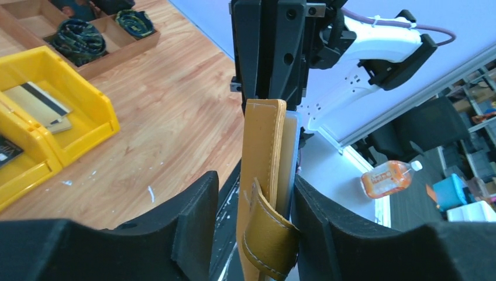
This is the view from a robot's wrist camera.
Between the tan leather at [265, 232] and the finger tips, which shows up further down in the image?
the tan leather at [265, 232]
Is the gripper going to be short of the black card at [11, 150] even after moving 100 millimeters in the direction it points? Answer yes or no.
yes
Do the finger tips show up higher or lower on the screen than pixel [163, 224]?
higher
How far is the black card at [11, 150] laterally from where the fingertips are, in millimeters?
left: 376 millimeters
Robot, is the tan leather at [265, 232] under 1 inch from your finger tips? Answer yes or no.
no
